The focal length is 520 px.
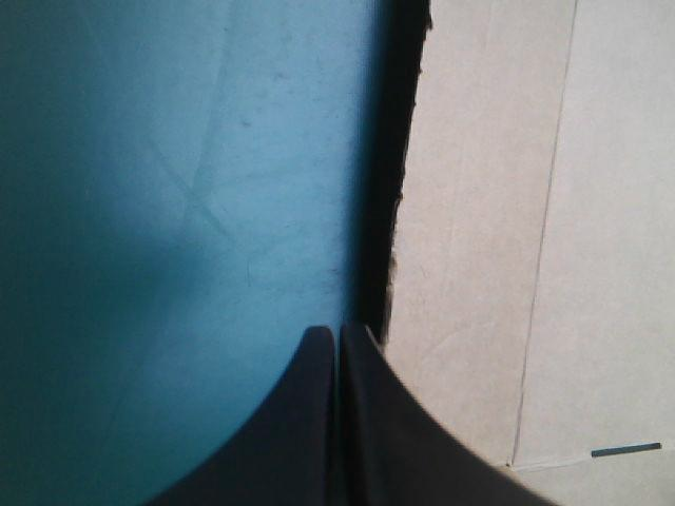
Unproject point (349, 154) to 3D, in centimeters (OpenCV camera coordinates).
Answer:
(0.7, -3.1, 22.1)

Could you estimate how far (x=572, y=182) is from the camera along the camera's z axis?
271 mm

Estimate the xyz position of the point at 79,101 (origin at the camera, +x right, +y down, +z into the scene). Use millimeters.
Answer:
(-87, -43, 180)

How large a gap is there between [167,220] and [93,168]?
3.0cm

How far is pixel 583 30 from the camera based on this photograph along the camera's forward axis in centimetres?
26.7

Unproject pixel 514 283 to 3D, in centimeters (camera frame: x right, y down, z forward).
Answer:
(9.0, 2.8, 26.1)

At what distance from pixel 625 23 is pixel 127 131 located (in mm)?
257

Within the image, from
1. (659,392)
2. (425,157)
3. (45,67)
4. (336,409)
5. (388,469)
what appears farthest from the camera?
(659,392)

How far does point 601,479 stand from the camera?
298mm

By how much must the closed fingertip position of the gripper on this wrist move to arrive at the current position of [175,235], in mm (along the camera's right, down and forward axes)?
(-60, -28, 75)

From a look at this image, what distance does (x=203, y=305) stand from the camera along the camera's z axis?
20.1cm

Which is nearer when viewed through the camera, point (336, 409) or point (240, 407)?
point (336, 409)

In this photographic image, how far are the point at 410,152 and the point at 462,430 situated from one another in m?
0.14

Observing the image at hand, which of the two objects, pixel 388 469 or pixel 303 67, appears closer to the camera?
pixel 388 469

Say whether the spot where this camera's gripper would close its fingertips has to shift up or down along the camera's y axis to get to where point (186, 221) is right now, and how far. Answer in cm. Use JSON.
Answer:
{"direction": "up", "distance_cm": 3.3}

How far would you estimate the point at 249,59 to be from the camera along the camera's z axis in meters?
0.20

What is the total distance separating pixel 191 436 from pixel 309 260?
3.22 inches

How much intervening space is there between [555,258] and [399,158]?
0.345 ft

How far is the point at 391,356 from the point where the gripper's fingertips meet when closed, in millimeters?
121

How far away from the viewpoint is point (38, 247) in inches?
6.99

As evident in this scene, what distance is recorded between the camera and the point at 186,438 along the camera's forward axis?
20.2 cm

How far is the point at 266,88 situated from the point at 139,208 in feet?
0.22

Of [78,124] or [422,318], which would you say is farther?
[422,318]

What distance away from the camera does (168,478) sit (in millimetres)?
200

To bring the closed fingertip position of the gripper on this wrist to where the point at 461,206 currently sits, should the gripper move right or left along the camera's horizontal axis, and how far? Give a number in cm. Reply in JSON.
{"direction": "right", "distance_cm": 5.9}

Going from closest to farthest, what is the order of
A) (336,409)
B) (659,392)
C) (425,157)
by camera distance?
(336,409)
(425,157)
(659,392)

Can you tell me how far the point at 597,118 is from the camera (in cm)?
27.5
